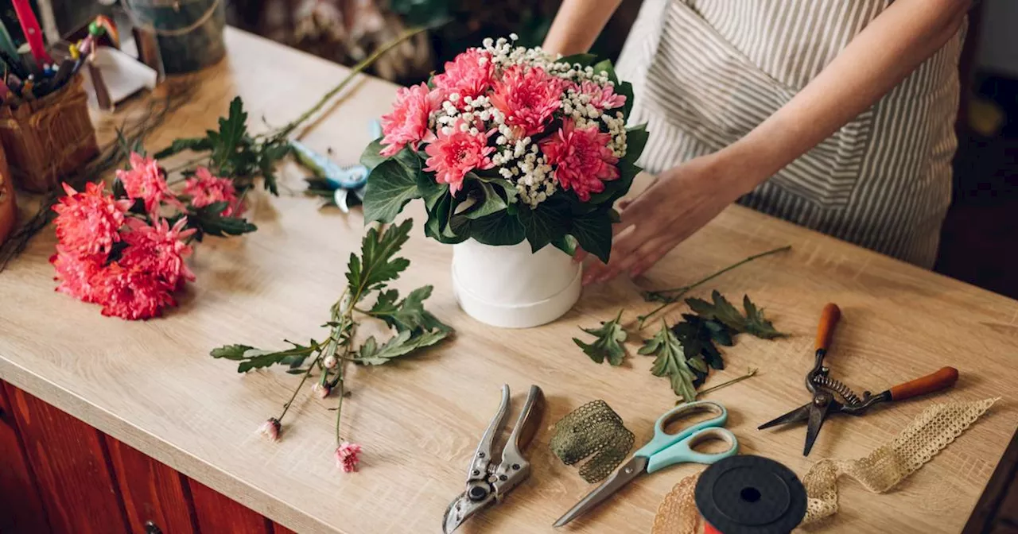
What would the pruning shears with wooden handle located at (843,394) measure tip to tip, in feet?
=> 0.6 feet
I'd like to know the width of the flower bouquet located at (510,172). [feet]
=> 0.9 feet
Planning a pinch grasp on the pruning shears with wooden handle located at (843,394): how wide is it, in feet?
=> 0.3 feet
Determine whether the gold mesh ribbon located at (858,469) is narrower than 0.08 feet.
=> No
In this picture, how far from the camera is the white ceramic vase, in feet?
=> 4.8 feet
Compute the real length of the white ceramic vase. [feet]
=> 0.4 feet
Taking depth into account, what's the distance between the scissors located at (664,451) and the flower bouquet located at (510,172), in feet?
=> 1.0 feet
